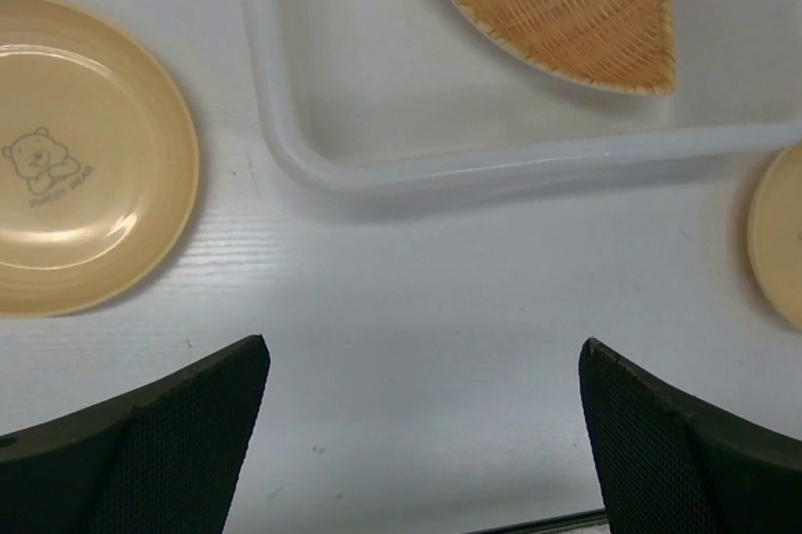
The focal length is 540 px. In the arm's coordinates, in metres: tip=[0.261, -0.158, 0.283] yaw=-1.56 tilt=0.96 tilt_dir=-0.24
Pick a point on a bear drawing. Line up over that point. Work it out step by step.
Bear drawing: at (42, 159)
Spot straight below the gripper: (315, 320)
Error right in the picture ≈ -0.178 m
Error up in the picture ≈ 0.105 m
Picture right, in the arm's axes = (cos(yaw), sin(yaw)) = (cos(-1.56), sin(-1.56)) = (0.011, -1.000)
Picture up, in the arm's axes = (-sin(yaw), cos(yaw)) = (1.000, 0.011)
Move = error right * picture right + error up * picture up = -0.178 * (0.011, -1.000) + 0.105 * (1.000, 0.011) = (0.103, 0.179) m
Goal = tip + move = (0.261, -0.158) + (0.103, 0.179) = (0.364, 0.021) m
Length of the move = sqrt(0.103^2 + 0.179^2) = 0.207 m
Lined up to begin with (within 0.02 m)? 0.207 >= 0.02, so no
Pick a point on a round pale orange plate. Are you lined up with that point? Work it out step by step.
Round pale orange plate: at (100, 163)
Spot straight below the gripper: (315, 320)
Error right in the picture ≈ -0.144 m
Error up in the picture ≈ 0.105 m
Picture right, in the arm's axes = (cos(yaw), sin(yaw)) = (cos(-1.56), sin(-1.56)) = (0.011, -1.000)
Picture up, in the arm's axes = (-sin(yaw), cos(yaw)) = (1.000, 0.011)
Move = error right * picture right + error up * picture up = -0.144 * (0.011, -1.000) + 0.105 * (1.000, 0.011) = (0.103, 0.145) m
Goal = tip + move = (0.261, -0.158) + (0.103, 0.145) = (0.364, -0.013) m
Length of the move = sqrt(0.103^2 + 0.145^2) = 0.178 m
Lined up (within 0.02 m)? 0.178 >= 0.02, so no
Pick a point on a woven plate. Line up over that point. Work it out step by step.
Woven plate: at (584, 14)
Spot straight below the gripper: (315, 320)
Error right in the picture ≈ 0.203 m
Error up in the picture ≈ 0.247 m
Picture right, in the arm's axes = (cos(yaw), sin(yaw)) = (cos(-1.56), sin(-1.56)) = (0.011, -1.000)
Picture up, in the arm's axes = (-sin(yaw), cos(yaw)) = (1.000, 0.011)
Move = error right * picture right + error up * picture up = 0.203 * (0.011, -1.000) + 0.247 * (1.000, 0.011) = (0.249, -0.200) m
Goal = tip + move = (0.261, -0.158) + (0.249, -0.200) = (0.510, -0.358) m
Length of the move = sqrt(0.249^2 + (-0.200)^2) = 0.319 m
Lined up to begin with (within 0.02 m)? 0.319 >= 0.02, so no
